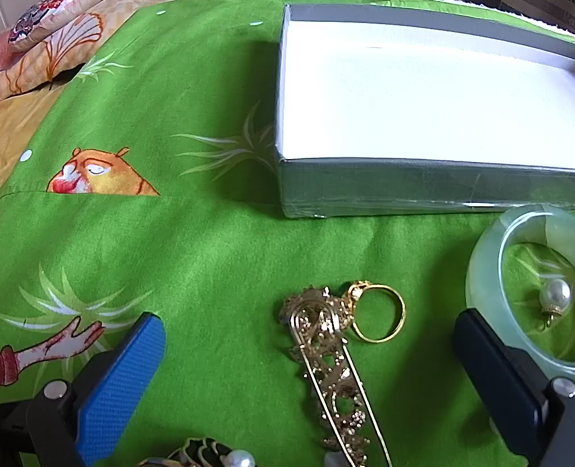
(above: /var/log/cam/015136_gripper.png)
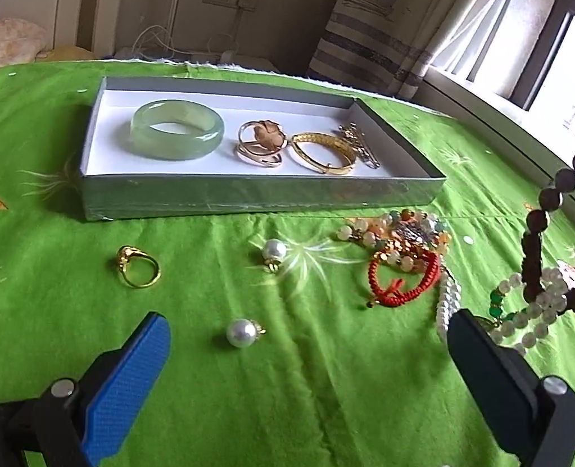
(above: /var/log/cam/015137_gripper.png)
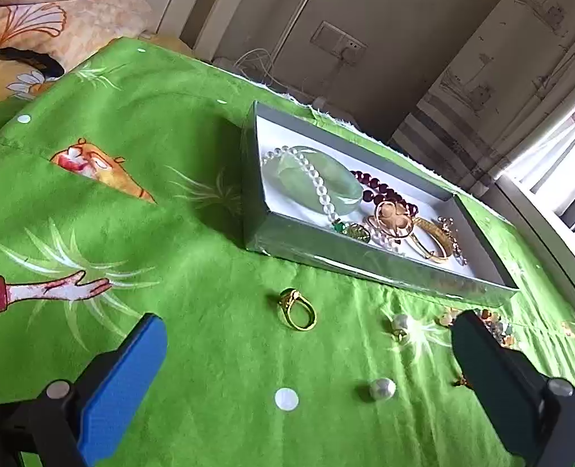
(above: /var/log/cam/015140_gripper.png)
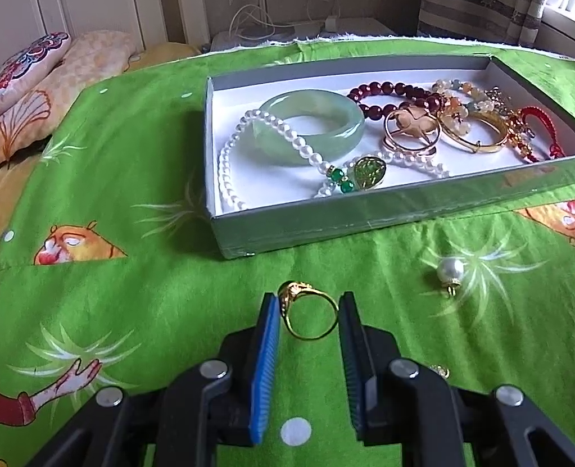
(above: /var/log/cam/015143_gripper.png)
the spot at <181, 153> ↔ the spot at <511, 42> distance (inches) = 27.6
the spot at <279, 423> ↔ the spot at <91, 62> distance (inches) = 35.3
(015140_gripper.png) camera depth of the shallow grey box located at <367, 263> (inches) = 9.1
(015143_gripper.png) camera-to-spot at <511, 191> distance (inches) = 7.2
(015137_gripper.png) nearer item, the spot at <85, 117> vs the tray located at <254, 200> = tray located at <254, 200>
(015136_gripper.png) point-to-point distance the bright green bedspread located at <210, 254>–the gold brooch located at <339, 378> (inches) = 2.6
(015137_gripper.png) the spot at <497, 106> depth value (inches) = 23.6
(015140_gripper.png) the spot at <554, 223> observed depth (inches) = 26.0
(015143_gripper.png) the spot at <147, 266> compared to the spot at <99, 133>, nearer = spot at <147, 266>
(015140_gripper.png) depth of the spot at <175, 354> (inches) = 5.6
